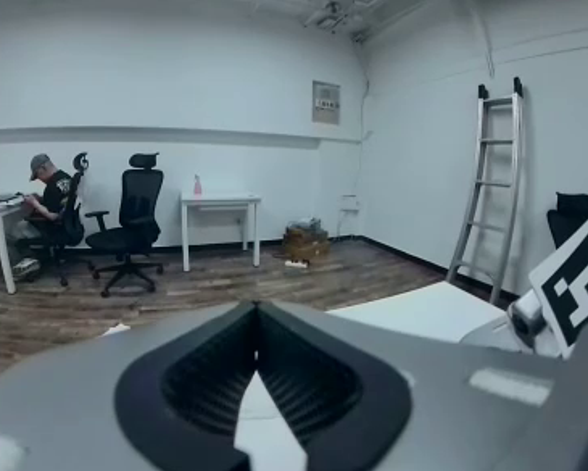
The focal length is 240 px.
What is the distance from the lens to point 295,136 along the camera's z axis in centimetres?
269.1

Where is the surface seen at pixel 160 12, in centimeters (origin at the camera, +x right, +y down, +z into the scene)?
(-130.1, -223.5, 156.7)

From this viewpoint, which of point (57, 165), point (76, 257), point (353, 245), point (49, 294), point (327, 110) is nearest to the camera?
point (49, 294)

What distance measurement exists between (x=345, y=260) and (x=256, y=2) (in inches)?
115.41

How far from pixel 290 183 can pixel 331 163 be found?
60.7 centimetres

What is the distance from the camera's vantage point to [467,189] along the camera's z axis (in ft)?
6.737

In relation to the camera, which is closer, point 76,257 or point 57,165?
point 57,165

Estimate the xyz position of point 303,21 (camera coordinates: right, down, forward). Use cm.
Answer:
(21.4, -252.9, 224.7)

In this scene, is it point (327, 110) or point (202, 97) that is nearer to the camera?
point (202, 97)

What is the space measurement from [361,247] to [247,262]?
149.6 centimetres

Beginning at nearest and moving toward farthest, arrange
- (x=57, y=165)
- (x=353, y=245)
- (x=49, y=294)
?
(x=49, y=294) < (x=57, y=165) < (x=353, y=245)

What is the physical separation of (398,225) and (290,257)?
1317 mm

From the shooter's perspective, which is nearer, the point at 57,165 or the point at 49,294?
the point at 49,294

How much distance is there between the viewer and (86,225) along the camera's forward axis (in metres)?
2.003

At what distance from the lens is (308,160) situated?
2858 mm

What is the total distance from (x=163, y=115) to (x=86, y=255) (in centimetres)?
171.6

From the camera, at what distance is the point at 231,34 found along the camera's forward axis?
1.972 meters

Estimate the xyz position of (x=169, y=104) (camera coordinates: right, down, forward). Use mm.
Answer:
(-1213, -1280, 1961)

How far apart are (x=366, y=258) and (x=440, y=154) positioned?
1.370 metres

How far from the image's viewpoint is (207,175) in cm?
240.3

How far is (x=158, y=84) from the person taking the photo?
6.050 ft

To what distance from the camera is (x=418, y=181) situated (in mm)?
2507

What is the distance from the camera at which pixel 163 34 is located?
1675 mm
